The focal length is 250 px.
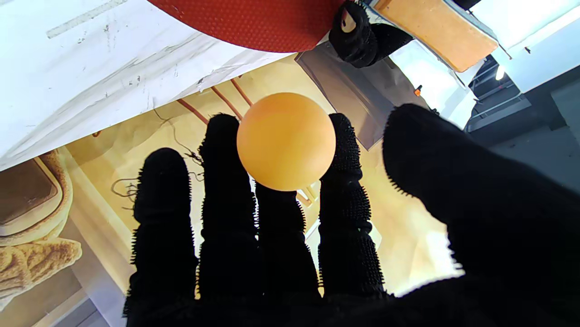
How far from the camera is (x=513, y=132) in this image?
14.102ft

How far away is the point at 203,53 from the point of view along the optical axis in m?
0.431

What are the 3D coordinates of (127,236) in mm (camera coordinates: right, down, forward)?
(-269, 122, 410)

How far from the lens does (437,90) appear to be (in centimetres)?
222.1

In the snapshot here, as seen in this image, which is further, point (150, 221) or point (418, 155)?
point (150, 221)

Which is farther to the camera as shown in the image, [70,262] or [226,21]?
[70,262]

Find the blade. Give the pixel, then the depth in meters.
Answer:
(254,21), 0.141 meters

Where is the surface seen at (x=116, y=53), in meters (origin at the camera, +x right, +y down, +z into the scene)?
(-0.211, -0.135, 0.300)

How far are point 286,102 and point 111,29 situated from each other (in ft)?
0.972

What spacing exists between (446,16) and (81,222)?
1.723ft

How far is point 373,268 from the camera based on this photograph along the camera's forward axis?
9.9 centimetres

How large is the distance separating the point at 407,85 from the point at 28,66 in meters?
1.182

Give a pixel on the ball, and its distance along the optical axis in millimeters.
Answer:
(287, 141), 84 millimeters

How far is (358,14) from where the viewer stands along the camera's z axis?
12.0 centimetres

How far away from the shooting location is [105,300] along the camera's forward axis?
0.366m

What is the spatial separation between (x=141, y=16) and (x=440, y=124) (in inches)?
13.57

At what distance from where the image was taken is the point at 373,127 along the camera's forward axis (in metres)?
0.861

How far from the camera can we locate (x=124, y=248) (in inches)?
15.82
